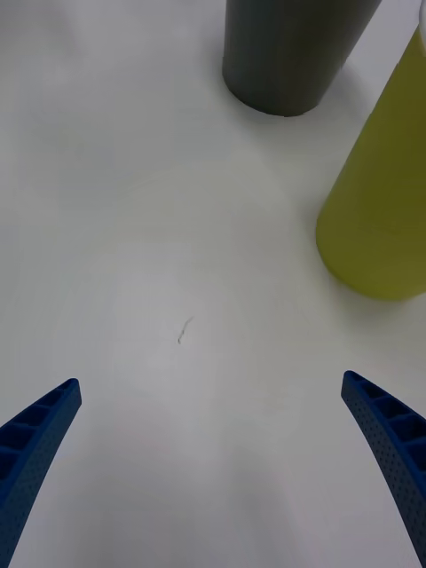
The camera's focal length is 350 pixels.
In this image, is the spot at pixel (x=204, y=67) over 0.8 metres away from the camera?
no
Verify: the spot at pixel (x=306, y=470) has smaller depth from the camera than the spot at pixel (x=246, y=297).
yes
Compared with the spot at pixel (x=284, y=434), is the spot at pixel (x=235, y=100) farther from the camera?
yes
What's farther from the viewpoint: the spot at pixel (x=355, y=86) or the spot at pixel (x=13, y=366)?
the spot at pixel (x=355, y=86)
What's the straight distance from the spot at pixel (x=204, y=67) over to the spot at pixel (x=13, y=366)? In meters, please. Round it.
0.46 metres
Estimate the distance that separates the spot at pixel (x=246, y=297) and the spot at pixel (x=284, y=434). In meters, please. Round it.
0.14 metres
